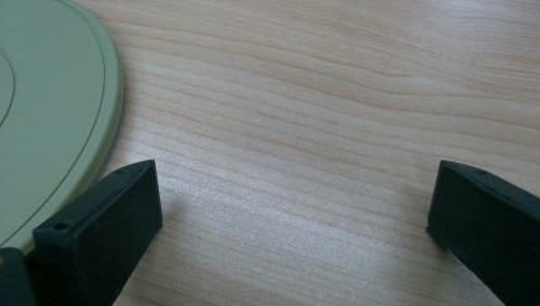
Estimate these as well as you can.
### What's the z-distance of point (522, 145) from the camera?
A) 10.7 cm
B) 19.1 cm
A

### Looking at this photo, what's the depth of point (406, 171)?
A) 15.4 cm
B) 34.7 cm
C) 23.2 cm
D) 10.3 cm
D

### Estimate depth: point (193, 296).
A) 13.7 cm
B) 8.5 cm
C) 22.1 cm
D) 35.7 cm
B

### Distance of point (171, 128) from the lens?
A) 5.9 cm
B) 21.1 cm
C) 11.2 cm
C

